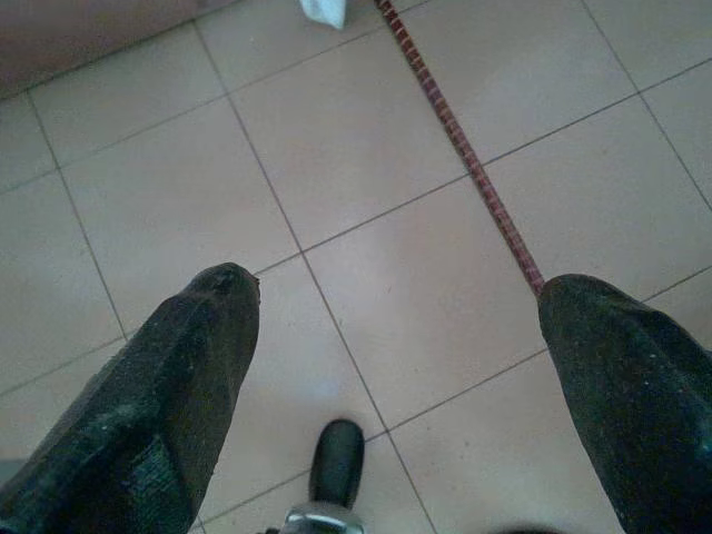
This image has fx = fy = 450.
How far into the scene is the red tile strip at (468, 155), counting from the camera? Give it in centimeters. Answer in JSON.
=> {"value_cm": 71.5}
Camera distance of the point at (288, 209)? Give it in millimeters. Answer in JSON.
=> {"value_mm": 702}
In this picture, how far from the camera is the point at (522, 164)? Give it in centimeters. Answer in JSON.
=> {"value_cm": 71.8}
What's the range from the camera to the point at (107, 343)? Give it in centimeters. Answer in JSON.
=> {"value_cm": 67.0}
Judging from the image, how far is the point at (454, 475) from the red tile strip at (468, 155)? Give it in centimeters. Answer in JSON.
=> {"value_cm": 49.3}
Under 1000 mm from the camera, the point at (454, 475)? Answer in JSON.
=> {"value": true}
